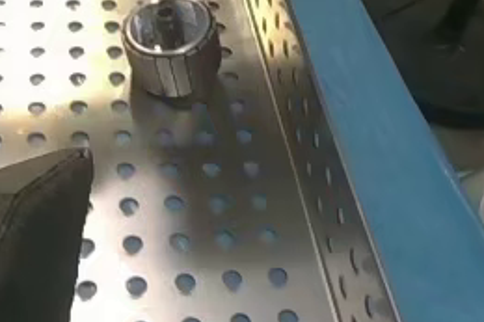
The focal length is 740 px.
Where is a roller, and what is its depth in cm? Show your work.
Location: (172, 51)
Edge pixels: (128, 56), (218, 42)
Size in pixels = √((218 - 128)² + (56 - 42)²) = 91 px
Actual size ≈ 3.3 cm
Distance from the camera = focal length · actual size / size in pixels = 740 · 3.3 / 91 = 26.8 cm
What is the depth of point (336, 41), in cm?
31.2
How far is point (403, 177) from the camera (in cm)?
26.1
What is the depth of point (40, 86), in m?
0.27
